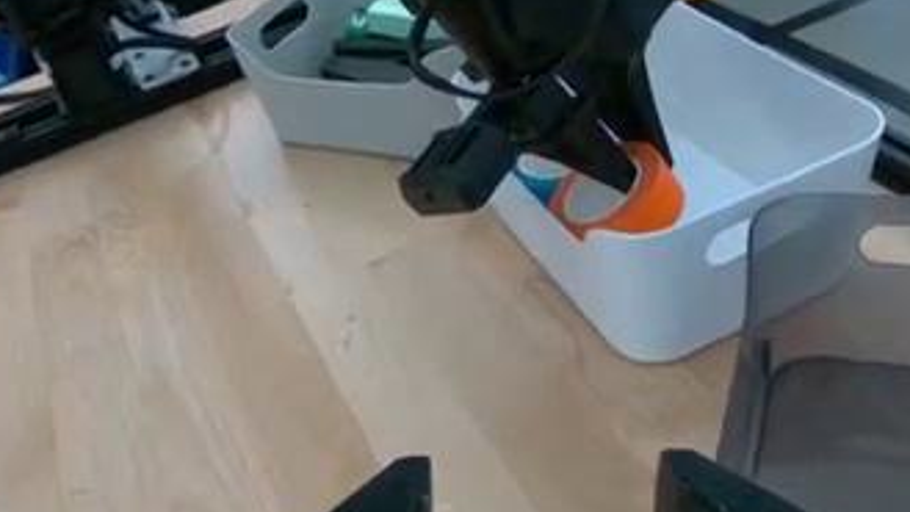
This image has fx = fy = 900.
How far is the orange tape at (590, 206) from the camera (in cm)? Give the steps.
True size ≈ 5.3 cm
Opposite edges: (568, 226), (674, 173)
Apparent size = √((674 − 568)² + (226 − 173)²) = 119 px
Distance from the camera = focal length × true size / apparent size = 900 × 5.3 / 119 = 40.1 cm
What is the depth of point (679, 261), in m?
0.369
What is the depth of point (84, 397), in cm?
47.9
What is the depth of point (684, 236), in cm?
36.0
